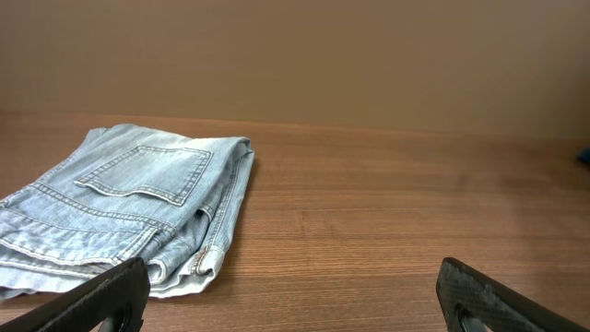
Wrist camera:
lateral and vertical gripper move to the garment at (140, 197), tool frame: Left: 17.4 cm and down: 10.6 cm.
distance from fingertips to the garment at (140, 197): 29.5 cm.
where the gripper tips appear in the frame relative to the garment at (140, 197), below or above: Below.
